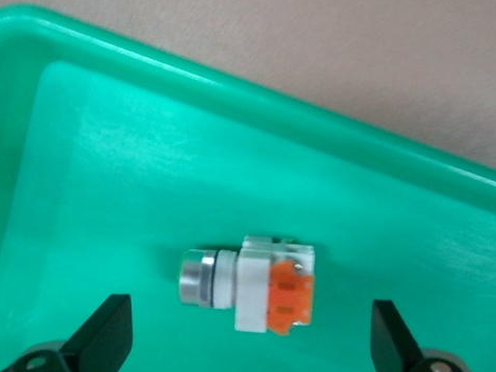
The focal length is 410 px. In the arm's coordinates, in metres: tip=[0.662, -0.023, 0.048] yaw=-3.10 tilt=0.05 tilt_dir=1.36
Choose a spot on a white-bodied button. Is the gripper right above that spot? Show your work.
White-bodied button: at (247, 286)
Where the gripper would land: (255, 300)
Offset right in the picture: about -0.003 m
Offset up in the picture: about 0.006 m
Picture right, in the arm's axes = (cos(yaw), sin(yaw)) = (cos(-3.10), sin(-3.10)) = (-0.999, -0.042)
Picture up, in the arm's axes = (-sin(yaw), cos(yaw)) = (0.042, -0.999)
Move = offset right * picture right + offset up * picture up = -0.003 * (-0.999, -0.042) + 0.006 * (0.042, -0.999) = (0.003, -0.006) m
Target = tip + move = (0.662, -0.023) + (0.003, -0.006) = (0.665, -0.029) m
Distance to move = sqrt(0.003^2 + (-0.006)^2) = 0.007 m
Lined up (within 0.02 m)? 0.007 < 0.02, so yes
